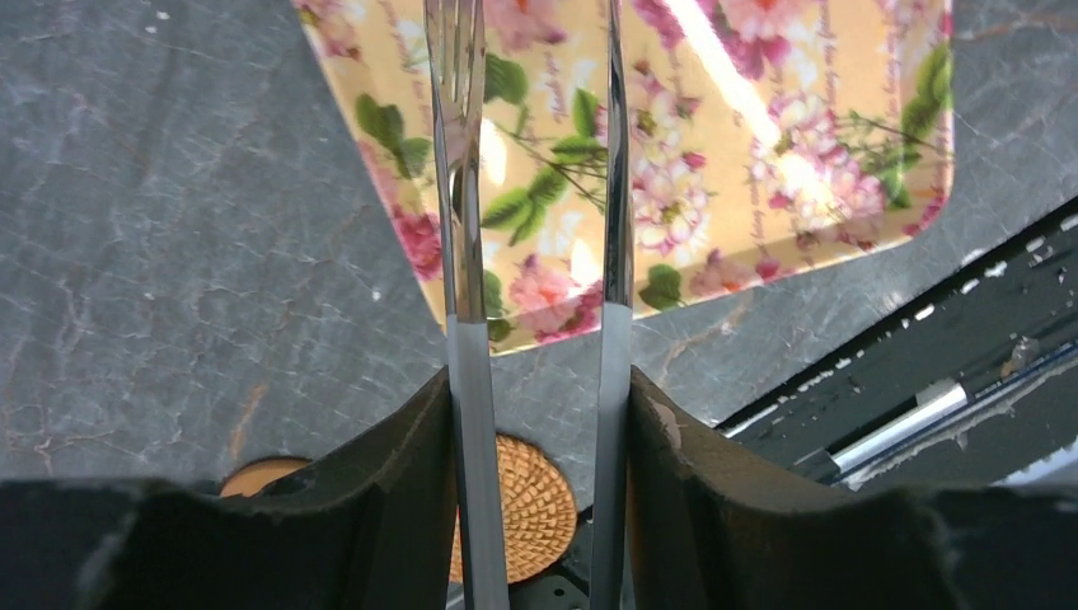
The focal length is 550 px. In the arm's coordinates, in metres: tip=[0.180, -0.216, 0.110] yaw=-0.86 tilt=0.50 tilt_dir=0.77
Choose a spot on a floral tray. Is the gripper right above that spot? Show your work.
Floral tray: at (791, 146)
Where the gripper would land: (549, 265)
Offset right in the picture ≈ 0.096 m
Offset up in the picture ≈ 0.050 m
Picture right, in the arm's axes = (cos(yaw), sin(yaw)) = (cos(-0.86), sin(-0.86)) = (0.652, -0.758)
Picture up, in the arm's axes = (-sin(yaw), cos(yaw)) = (0.758, 0.652)
Move = offset right × picture right + offset up × picture up = 0.096 × (0.652, -0.758) + 0.050 × (0.758, 0.652) = (0.100, -0.040) m
Goal = tip + move = (0.180, -0.216) + (0.100, -0.040) = (0.280, -0.256) m
Distance to move = √(0.100² + (-0.040)²) = 0.108 m
Lined up (within 0.02 m)? 0.108 ≥ 0.02, so no
